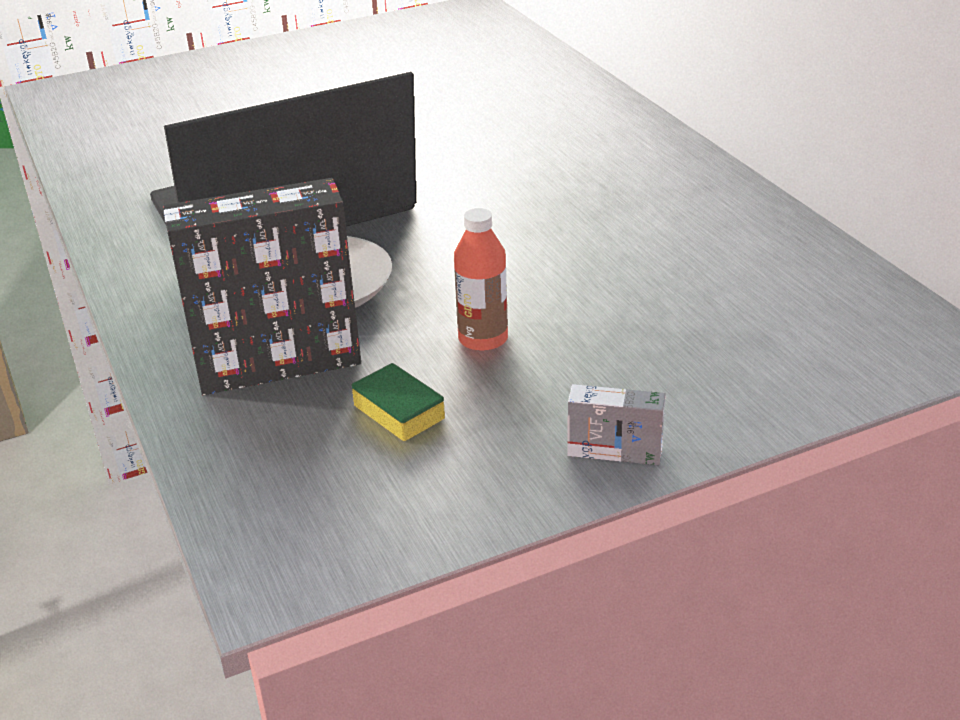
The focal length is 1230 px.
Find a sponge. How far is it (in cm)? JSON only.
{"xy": [398, 401], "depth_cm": 124.8}
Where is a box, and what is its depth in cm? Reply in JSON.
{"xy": [615, 424], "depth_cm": 117.8}
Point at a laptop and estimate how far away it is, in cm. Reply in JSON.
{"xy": [305, 148], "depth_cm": 150.5}
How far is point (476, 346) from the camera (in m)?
1.365
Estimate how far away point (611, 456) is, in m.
1.202
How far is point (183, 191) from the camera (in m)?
1.466
